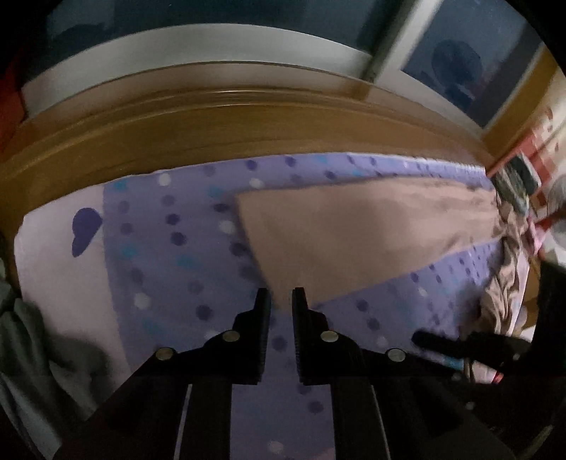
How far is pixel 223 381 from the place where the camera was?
5.7cm

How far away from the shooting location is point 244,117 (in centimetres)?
16.6

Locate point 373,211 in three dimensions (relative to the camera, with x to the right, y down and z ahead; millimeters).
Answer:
(100, -32, 224)

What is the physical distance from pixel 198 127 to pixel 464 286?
0.375 metres

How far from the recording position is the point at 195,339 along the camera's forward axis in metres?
0.132

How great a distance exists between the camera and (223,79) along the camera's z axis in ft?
0.592

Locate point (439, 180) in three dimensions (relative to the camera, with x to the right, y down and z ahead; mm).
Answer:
(291, -112, 318)

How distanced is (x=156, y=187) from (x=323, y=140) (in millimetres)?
178

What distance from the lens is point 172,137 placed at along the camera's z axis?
0.153 meters

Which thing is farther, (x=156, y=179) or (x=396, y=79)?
(x=396, y=79)

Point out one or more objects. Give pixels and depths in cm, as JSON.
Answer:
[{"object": "purple dotted bedsheet", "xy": [177, 255], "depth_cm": 15.1}, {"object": "beige garment", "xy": [361, 234], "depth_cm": 20.7}]

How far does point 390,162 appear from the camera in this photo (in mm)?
279

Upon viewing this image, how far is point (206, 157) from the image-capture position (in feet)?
0.602

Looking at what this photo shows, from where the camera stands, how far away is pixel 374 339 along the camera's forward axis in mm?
166

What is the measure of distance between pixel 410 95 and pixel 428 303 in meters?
0.378

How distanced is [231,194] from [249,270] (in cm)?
6.9

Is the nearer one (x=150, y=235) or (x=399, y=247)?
(x=150, y=235)
